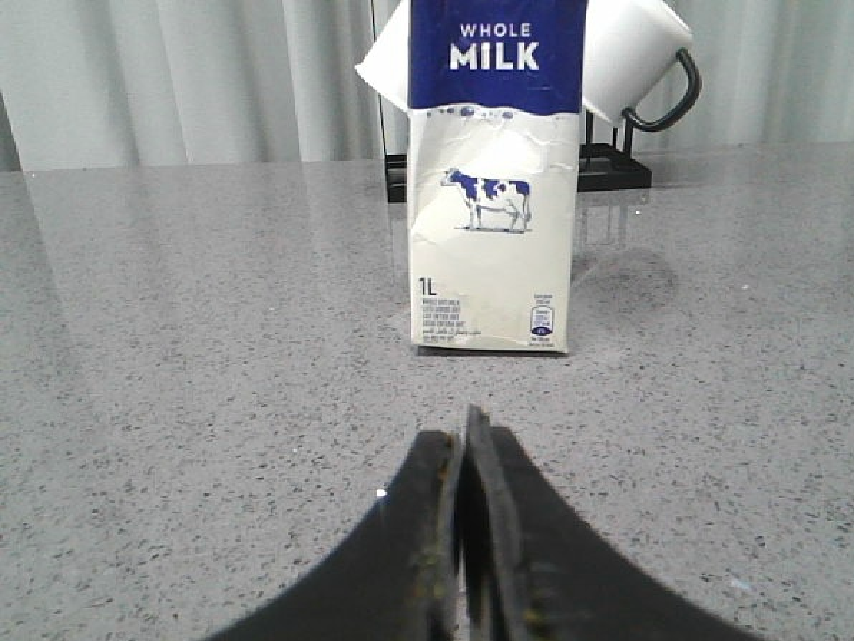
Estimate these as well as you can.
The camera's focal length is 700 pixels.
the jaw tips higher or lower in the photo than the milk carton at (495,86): lower
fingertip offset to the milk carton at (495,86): right: 17 mm, up: 58 mm, forward: 200 mm
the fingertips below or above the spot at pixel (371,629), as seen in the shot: above
